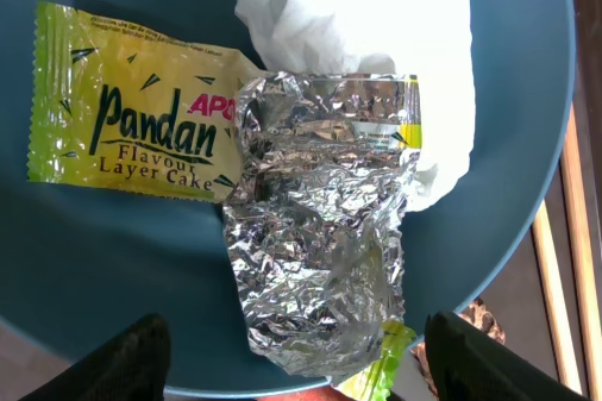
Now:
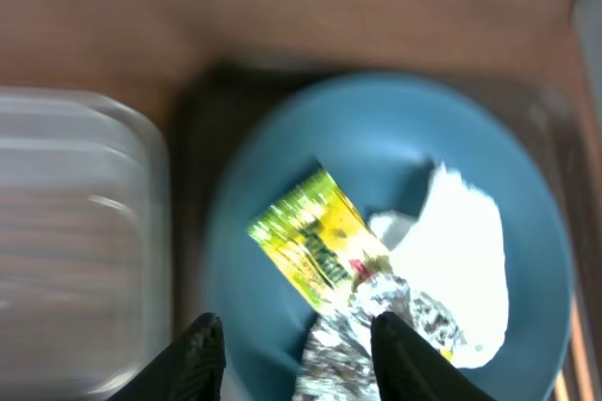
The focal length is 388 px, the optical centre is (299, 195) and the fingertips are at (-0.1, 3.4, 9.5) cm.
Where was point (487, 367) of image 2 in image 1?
[440, 204]
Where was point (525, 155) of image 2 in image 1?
out of view
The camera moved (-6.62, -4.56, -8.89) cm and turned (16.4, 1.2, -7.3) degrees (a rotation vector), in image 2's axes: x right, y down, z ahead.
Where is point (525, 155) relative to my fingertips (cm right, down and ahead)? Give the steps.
Same point in image 1: out of view, so can't triangulate
Depth ≈ 22.8 cm
Right of the camera = (x - centre x) * depth / focal length = (525 - 299) * 22.8 / 388 = 13.3 cm
Down from the camera = (y - centre y) * depth / focal length = (155 - 195) * 22.8 / 388 = -2.4 cm
From the fingertips = (right, down, depth) - fingertips = (13.3, -2.4, 22.8) - (-0.1, 3.4, 9.5) = (13.4, -5.8, 13.3) cm
Between the fingers? no
